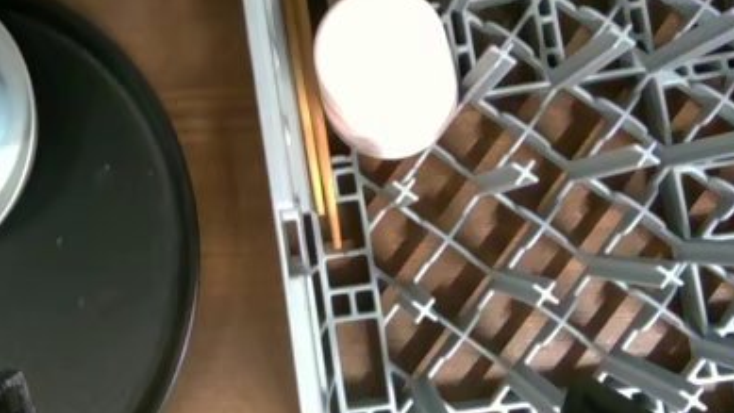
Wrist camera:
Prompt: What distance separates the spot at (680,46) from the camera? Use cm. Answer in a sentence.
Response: The spot at (680,46) sits about 32.7 cm away.

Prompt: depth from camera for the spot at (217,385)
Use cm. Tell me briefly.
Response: Looks like 36.3 cm.

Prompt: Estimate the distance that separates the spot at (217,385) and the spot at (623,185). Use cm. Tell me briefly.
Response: Estimated: 26.3 cm.

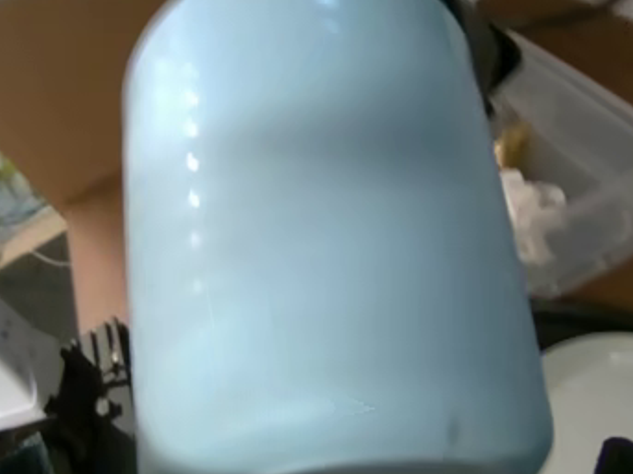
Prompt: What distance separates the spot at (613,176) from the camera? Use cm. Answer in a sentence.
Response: The spot at (613,176) sits about 59.1 cm away.

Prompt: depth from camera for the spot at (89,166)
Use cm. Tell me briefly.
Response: Looks like 96.2 cm.

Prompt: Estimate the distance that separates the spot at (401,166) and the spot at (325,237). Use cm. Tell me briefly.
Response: Estimated: 2.0 cm.

